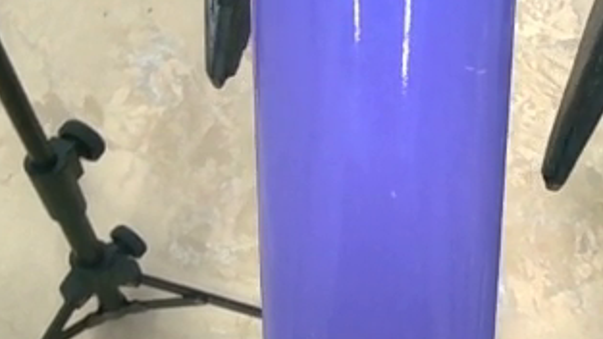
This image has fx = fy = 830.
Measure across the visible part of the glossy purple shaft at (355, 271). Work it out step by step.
Actual size ~ 3.1 cm
Edges: (262, 271), (498, 271)
Size in pixels = 498 - 262 = 236 px
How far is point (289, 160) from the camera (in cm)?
10.1
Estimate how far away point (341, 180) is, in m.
0.10
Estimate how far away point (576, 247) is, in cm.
56.5
